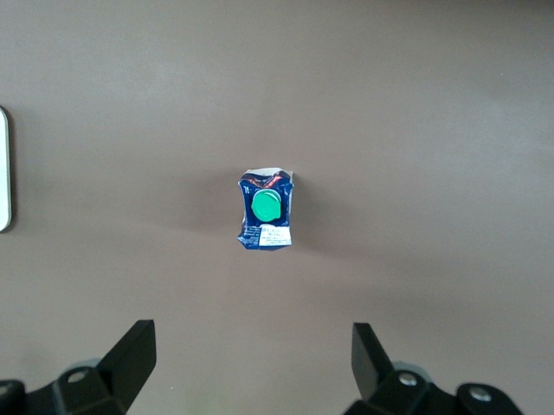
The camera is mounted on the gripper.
**Question:** Tell me how far the end effector's fingertips are from the green cap. Measure in mm. Roughly is fine.
**Answer:** Roughly 202 mm.

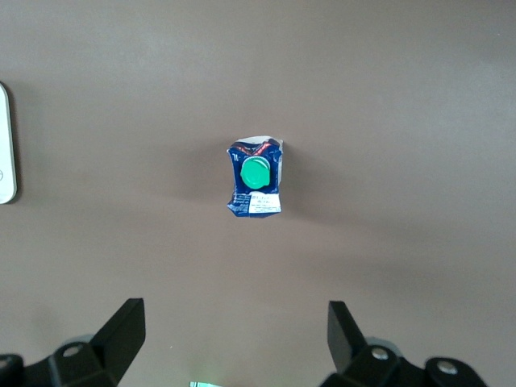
**Question:** Tell me how far the end effector's fingertips are from the green cap. Measure in mm. Roughly is fine.
**Answer:** Roughly 185 mm.

